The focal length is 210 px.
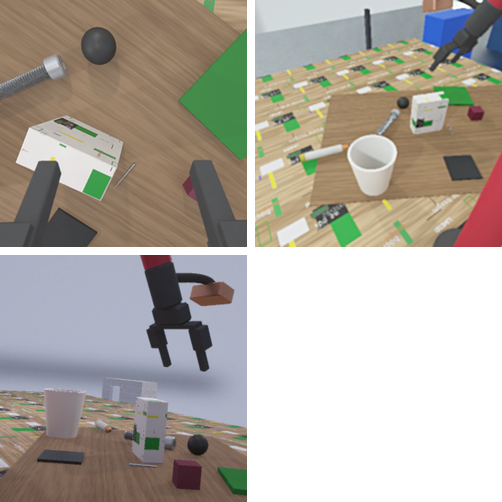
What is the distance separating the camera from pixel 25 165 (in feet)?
0.56

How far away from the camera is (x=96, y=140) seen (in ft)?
0.71

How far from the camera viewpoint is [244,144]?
0.25 meters

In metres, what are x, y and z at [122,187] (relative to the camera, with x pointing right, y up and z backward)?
(-0.001, -0.082, -0.270)

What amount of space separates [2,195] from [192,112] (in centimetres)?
26.4

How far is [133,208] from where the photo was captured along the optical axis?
27.3cm

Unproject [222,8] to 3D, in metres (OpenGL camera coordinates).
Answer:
(0.107, 0.124, -0.237)

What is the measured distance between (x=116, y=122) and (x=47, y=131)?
98mm

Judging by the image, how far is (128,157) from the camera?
0.26m

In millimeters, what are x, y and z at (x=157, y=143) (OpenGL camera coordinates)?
(42, -25, -259)

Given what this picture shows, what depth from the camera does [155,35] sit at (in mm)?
243

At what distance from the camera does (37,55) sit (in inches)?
9.96

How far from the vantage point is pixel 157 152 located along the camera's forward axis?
0.26 m

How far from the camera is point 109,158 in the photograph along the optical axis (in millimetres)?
182

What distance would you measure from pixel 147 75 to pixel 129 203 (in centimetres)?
16.1

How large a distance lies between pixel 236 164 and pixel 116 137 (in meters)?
0.15

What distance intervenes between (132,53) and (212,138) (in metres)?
0.14
